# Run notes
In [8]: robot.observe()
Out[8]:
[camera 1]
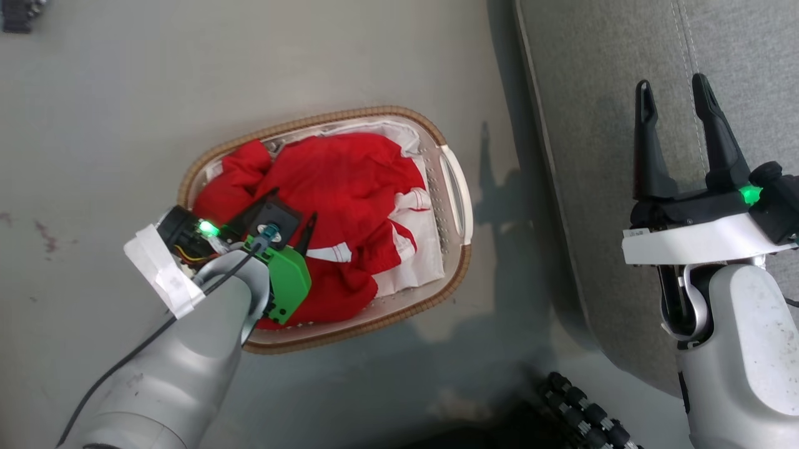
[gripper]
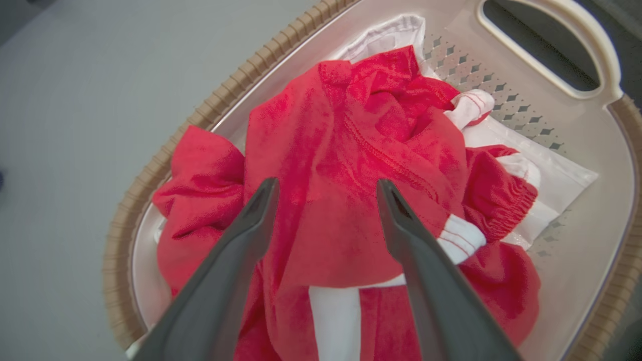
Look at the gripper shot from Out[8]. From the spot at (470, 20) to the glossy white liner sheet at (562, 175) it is 5.4 inches.
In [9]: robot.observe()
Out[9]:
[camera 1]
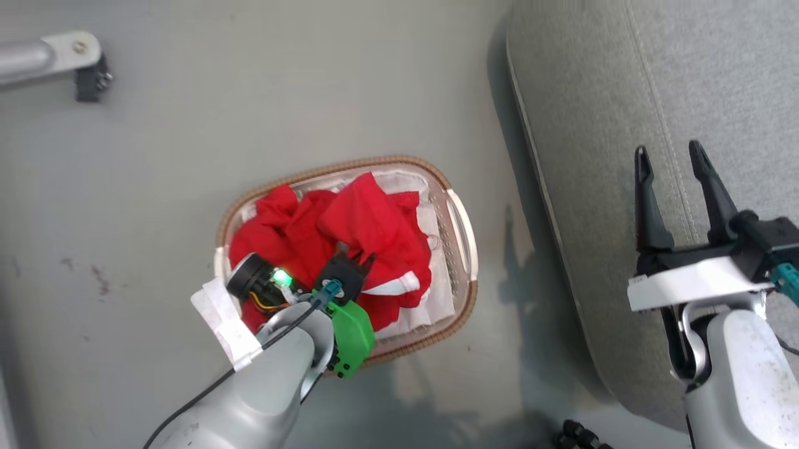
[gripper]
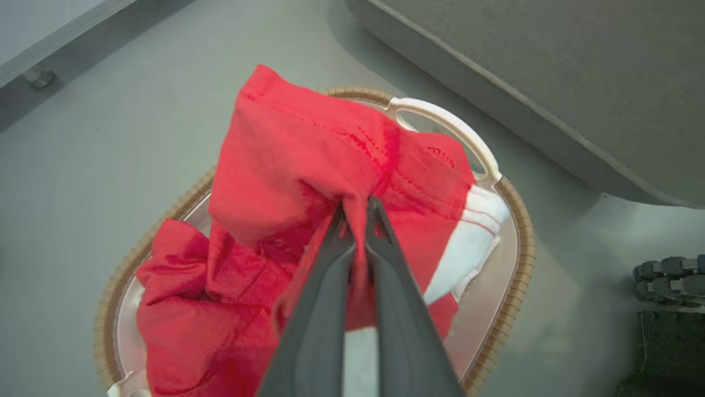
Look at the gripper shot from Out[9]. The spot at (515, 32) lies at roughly 10.0 inches from the camera.
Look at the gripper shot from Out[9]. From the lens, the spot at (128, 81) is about 15.7 inches away.
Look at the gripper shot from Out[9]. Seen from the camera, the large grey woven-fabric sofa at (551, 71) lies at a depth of 10.2 inches.
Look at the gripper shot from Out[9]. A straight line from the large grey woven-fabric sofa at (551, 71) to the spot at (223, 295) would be 14.0 inches long.
